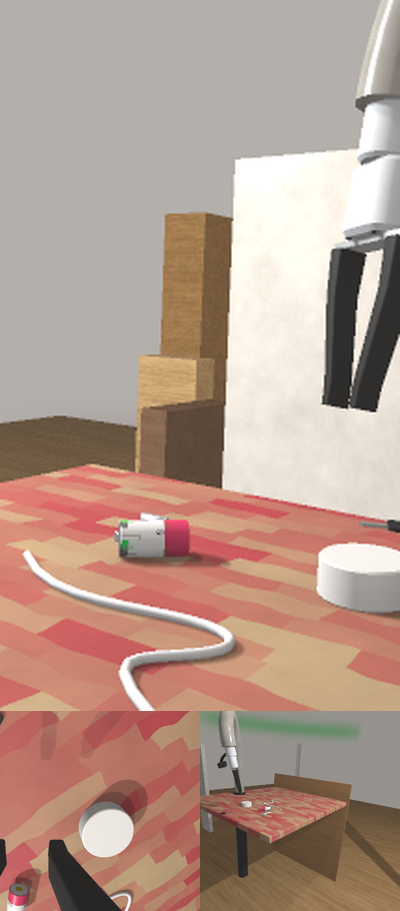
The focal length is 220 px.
In terms of distance from the camera, by what margin does the spot at (169, 721) exceed the spot at (7, 724)? -> 43 mm farther.
does the cylinder near (105, 829) sit further than 110 mm away from the lens
(Y/N) -> Y
Quick one: the battery near (17, 901) or the spot at (143, 855), which is farther out from the camera? -> The spot at (143, 855) lies farther out.
How far are the cylinder near (105, 829) and the battery near (17, 901) from each other? -> About 145 mm.
